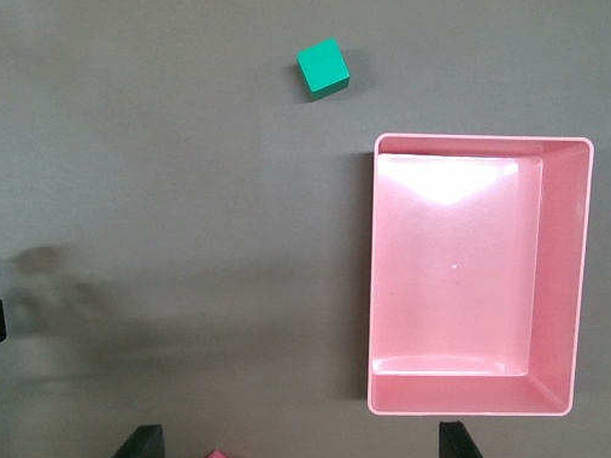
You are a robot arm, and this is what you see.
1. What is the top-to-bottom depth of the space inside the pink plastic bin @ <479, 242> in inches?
around 3.6 inches
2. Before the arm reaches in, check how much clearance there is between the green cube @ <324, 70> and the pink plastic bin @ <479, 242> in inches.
around 3.1 inches
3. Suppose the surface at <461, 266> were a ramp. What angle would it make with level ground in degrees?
around 0°
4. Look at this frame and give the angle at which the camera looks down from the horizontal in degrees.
around 85°
